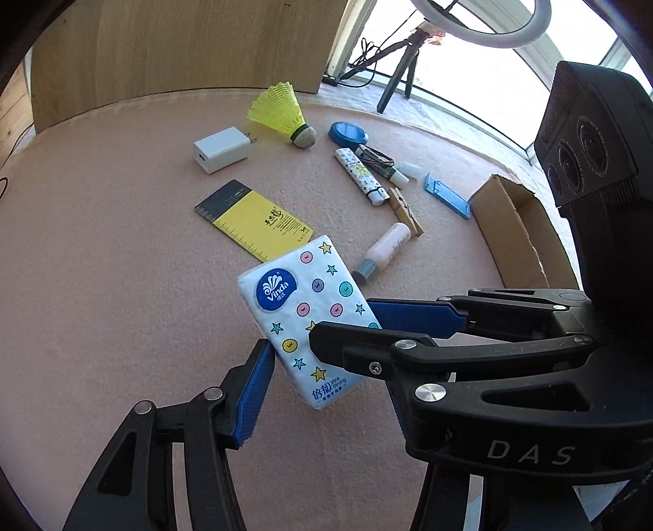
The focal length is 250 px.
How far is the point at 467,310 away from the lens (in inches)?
4.37

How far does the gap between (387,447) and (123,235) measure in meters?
0.266

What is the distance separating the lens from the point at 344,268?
12.4cm

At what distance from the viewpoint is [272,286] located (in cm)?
11.1

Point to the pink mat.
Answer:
(102, 245)

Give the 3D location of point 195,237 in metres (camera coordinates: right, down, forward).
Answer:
(-0.103, -0.032, 0.175)

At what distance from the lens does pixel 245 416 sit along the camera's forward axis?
2.79 inches

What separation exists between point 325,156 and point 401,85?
42.6 cm

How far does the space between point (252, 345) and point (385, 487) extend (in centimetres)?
14.6

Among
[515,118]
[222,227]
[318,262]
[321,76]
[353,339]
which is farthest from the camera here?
[515,118]

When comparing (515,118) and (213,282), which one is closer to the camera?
(213,282)

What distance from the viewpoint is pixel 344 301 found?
121 mm

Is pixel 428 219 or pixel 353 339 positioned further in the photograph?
pixel 428 219

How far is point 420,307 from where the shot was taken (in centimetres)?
11.9

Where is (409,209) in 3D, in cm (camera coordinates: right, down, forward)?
(9.1, -7.7, 26.3)

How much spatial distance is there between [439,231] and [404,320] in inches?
7.14

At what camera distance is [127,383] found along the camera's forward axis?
11.6 centimetres

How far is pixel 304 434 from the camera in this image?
14.1 cm
